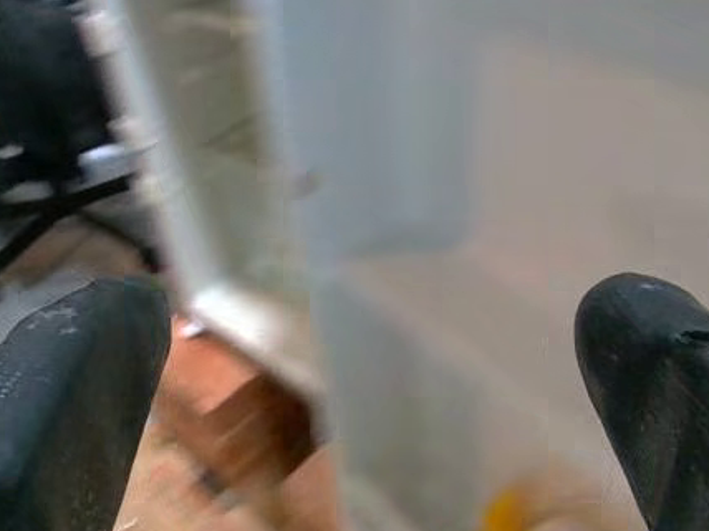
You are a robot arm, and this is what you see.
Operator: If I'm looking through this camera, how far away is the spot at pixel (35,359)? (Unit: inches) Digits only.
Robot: 2.7
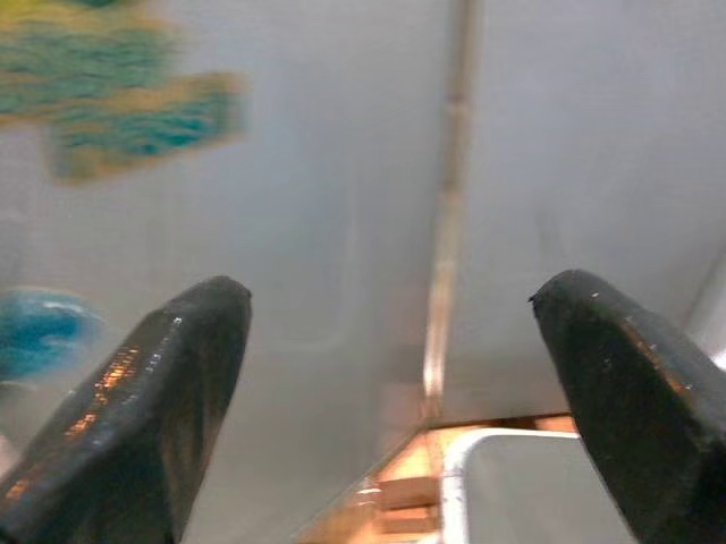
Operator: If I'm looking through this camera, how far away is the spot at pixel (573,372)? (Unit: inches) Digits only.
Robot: 3.4
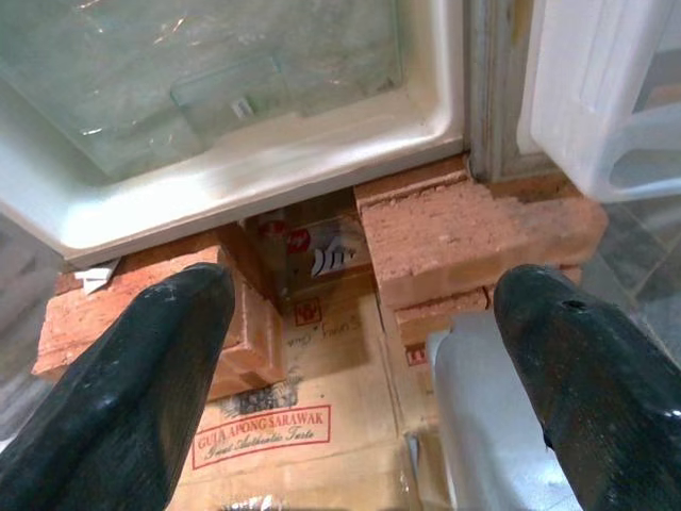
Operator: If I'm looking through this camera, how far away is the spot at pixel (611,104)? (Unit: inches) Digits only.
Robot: 8.1
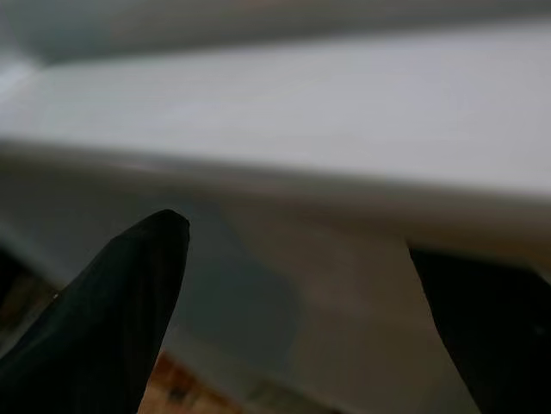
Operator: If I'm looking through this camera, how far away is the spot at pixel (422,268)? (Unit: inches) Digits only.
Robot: 3.7
